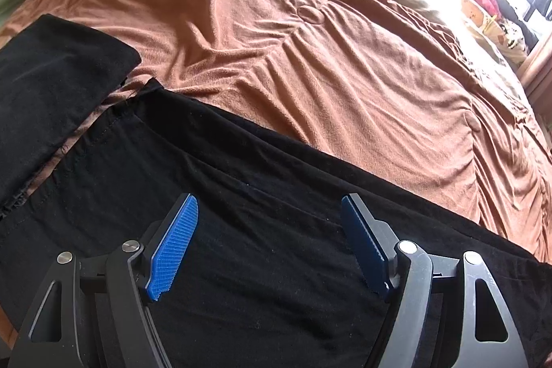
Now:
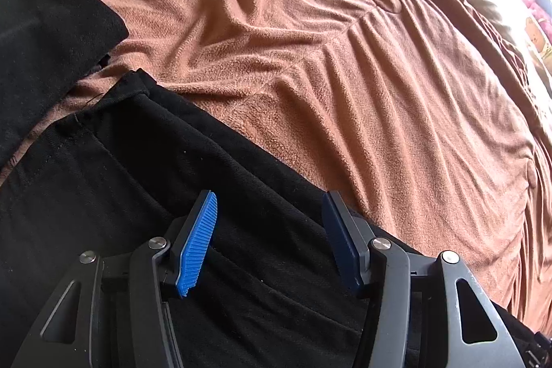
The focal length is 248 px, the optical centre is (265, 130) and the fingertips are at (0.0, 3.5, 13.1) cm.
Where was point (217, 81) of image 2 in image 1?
[200, 85]
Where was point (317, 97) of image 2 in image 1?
[264, 86]
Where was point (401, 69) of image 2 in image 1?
[325, 62]
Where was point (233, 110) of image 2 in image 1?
[213, 100]
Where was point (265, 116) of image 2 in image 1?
[233, 100]
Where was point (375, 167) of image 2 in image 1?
[311, 122]
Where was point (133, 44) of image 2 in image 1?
[141, 70]
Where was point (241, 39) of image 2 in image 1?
[210, 58]
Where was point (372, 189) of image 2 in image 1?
[311, 134]
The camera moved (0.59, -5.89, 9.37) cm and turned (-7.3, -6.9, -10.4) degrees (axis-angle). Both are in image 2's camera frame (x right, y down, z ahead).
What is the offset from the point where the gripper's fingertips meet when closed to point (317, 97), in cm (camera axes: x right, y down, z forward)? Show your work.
Same point in image 1: (264, 86)
Lens distortion: small
Without the rotation = (264, 86) rotated by (7.3, 6.9, 10.4) degrees = (306, 55)
Disparity in y = 55 - 97 = -42 px
Pixels from centre = 55 - 130 = -75 px
Depth = (focal length × move down - pixels from centre × move ahead) / disparity = (248 × (-5.89) - (-75) × 9.37) / (-42) = (-1460.72 - (-702.75)) / (-42) = -757.97 / (-42) = 18.0 cm
Right of the camera = (x - centre x) × depth / focal length = (317 - 265) × 18.0 / 248 = 3.8 cm
Down from the camera = (y - centre y) × depth / focal length = (97 - 130) × 18.0 / 248 = -2.4 cm
From the fingertips = (right, down, depth) - fingertips = (3.8, -2.4, 18.0) - (0.0, 3.5, 13.1) = (3.8, -5.9, 4.9) cm
Would the fingertips close on that exact spot? no
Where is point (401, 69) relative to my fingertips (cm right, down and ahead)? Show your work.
Same point in image 1: (325, 62)
Lens distortion: too large to triangulate
Depth by eye ≈ 22.3 cm
Right of the camera ≈ 14.1 cm
Down from the camera ≈ -6.3 cm
From the fingertips = (right, down, depth) - fingertips = (14.1, -6.3, 22.3) - (0.0, 3.5, 13.1) = (14.1, -9.8, 9.2) cm
Would the fingertips close on that exact spot? no
